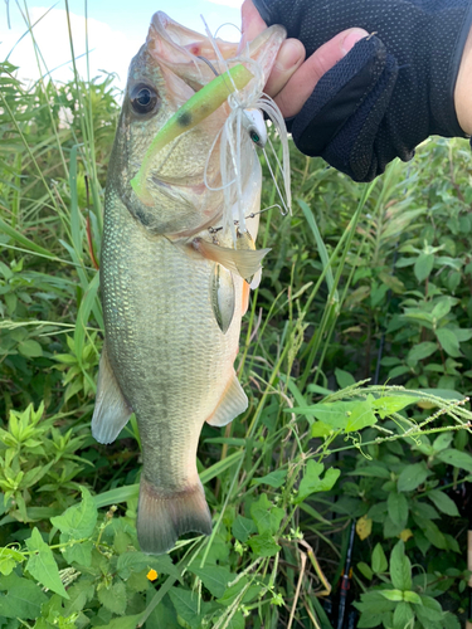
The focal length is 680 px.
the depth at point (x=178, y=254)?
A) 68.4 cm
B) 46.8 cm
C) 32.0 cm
B)
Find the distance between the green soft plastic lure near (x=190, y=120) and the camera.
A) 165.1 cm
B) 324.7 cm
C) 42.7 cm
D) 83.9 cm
C)
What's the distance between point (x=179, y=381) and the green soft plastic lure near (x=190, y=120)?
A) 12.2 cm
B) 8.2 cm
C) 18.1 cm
C)
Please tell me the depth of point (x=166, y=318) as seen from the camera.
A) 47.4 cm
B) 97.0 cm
A)
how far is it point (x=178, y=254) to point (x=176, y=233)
1.5 cm
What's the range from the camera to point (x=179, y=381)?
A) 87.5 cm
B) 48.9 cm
B)
